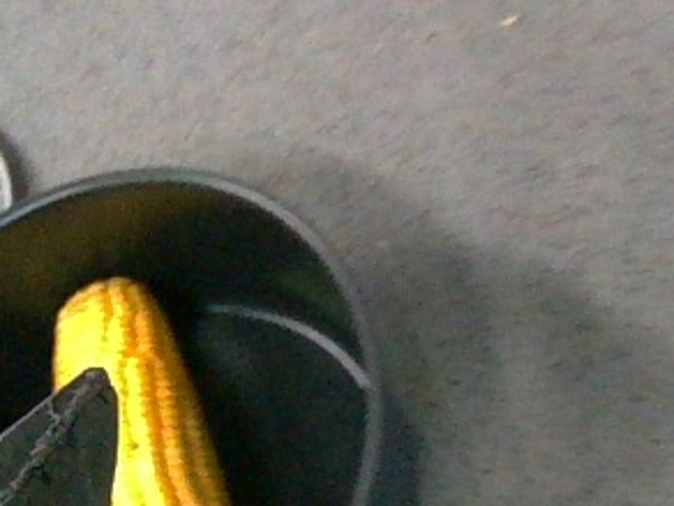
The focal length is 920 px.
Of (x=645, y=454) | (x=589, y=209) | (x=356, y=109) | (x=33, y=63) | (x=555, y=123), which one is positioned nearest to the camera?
(x=645, y=454)

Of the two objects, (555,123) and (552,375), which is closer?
(552,375)

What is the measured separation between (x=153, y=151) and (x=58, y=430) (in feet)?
1.15

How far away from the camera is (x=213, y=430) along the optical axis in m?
0.34

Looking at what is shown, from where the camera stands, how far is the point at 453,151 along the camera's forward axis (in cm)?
39.0

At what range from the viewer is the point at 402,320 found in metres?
0.35

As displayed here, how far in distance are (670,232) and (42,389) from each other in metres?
0.25

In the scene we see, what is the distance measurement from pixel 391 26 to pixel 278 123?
0.07 m

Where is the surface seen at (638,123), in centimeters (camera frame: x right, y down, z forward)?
(12.7, -5.4, 37.5)

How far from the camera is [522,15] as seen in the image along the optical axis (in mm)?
422

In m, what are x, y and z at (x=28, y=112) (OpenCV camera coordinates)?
(-0.151, -0.070, 0.462)

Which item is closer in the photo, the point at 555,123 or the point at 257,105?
the point at 555,123

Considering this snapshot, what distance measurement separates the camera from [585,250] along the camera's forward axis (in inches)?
13.80

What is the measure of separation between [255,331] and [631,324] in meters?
0.14

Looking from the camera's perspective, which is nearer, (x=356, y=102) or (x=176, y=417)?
(x=176, y=417)

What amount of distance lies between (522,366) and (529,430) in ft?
0.08

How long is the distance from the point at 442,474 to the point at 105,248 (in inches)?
5.64

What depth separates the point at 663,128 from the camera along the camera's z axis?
371mm

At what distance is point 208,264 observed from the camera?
34.8 centimetres

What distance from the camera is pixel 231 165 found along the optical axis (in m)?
0.41

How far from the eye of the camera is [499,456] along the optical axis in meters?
0.32

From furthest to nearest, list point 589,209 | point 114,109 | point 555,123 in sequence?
1. point 114,109
2. point 555,123
3. point 589,209

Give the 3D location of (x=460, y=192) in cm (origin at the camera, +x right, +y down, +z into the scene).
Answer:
(5.1, -2.5, 37.7)
